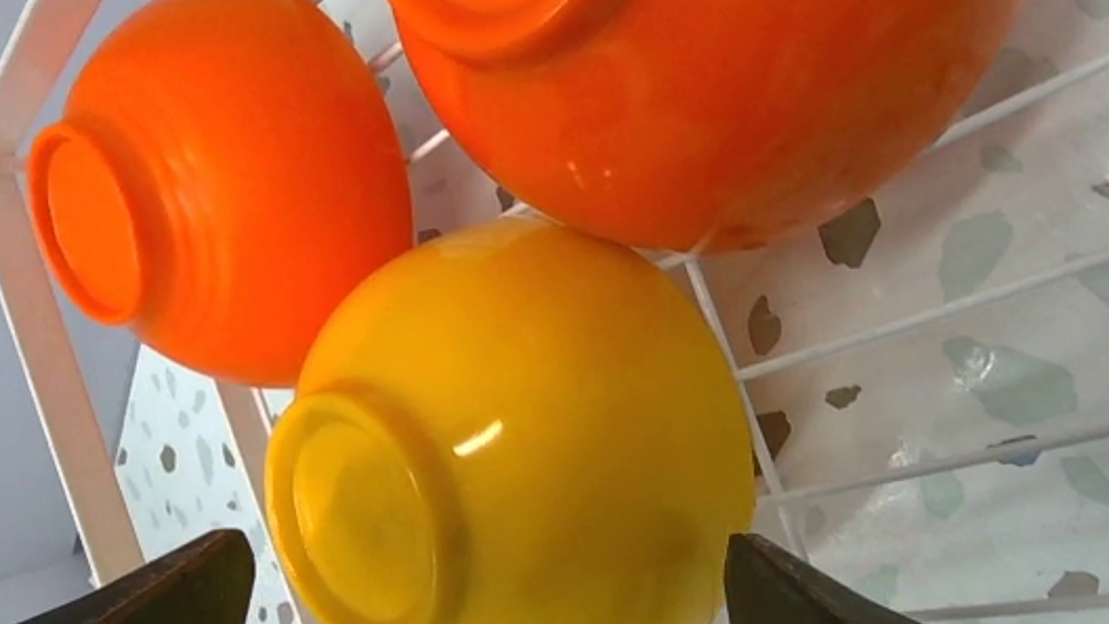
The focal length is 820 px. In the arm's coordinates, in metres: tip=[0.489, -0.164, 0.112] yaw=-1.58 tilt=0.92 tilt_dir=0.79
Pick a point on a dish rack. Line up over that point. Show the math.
Dish rack: at (960, 368)
Where the gripper would land: (486, 547)
Gap right in the picture ≈ 0.051 m
Gap up in the picture ≈ 0.027 m
Picture right, in the arm's axes = (cos(yaw), sin(yaw)) = (cos(-1.58), sin(-1.58)) = (-0.009, -1.000)
Picture up, in the arm's axes = (-sin(yaw), cos(yaw)) = (1.000, -0.009)
Move = gap right × picture right + gap up × picture up = 0.051 × (-0.009, -1.000) + 0.027 × (1.000, -0.009) = (0.027, -0.051) m
New position = tip + move = (0.489, -0.164) + (0.027, -0.051) = (0.516, -0.215) m
Distance to move = √(0.027² + (-0.051)²) = 0.058 m
Lined up already (within 0.02 m)? 0.058 ≥ 0.02, so no
